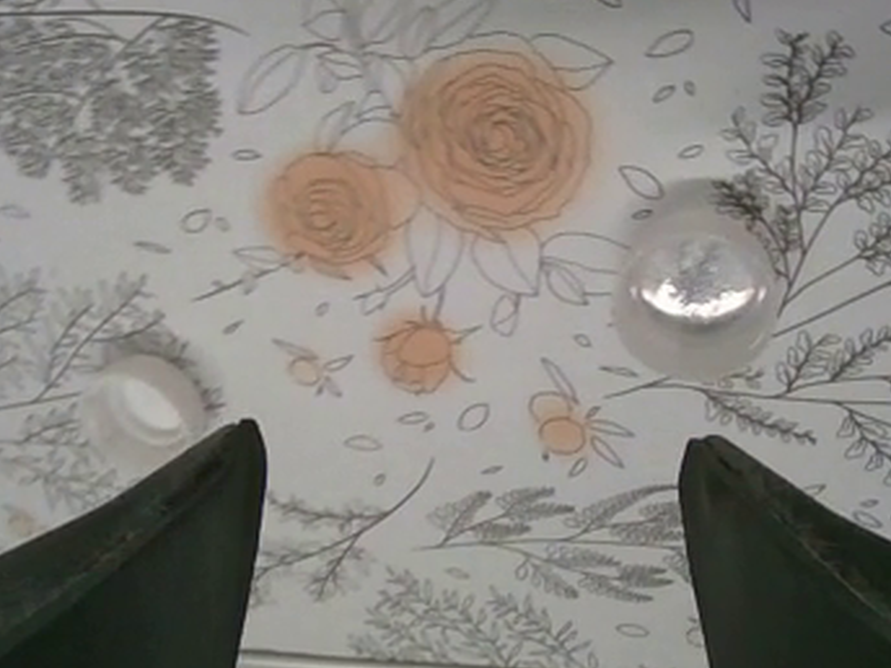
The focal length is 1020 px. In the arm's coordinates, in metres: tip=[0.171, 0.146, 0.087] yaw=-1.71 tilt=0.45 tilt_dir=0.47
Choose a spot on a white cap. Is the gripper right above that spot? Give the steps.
White cap: pixel (146, 402)
Spot straight below the gripper: (572, 241)
Offset right in the picture ≈ -0.100 m
Offset up in the picture ≈ -0.048 m
Picture right, in the arm's axes = (cos(yaw), sin(yaw)) = (cos(-1.71), sin(-1.71)) = (-0.139, -0.990)
Picture up, in the arm's axes = (-sin(yaw), cos(yaw)) = (0.990, -0.139)
Move = offset right * picture right + offset up * picture up = -0.100 * (-0.139, -0.990) + (-0.048) * (0.990, -0.139) = (-0.034, 0.106) m
Goal = tip + move = (0.171, 0.146) + (-0.034, 0.106) = (0.137, 0.252) m
Distance to move = sqrt((-0.034)^2 + 0.106^2) = 0.111 m
Lined up (within 0.02 m)? 0.111 >= 0.02, so no
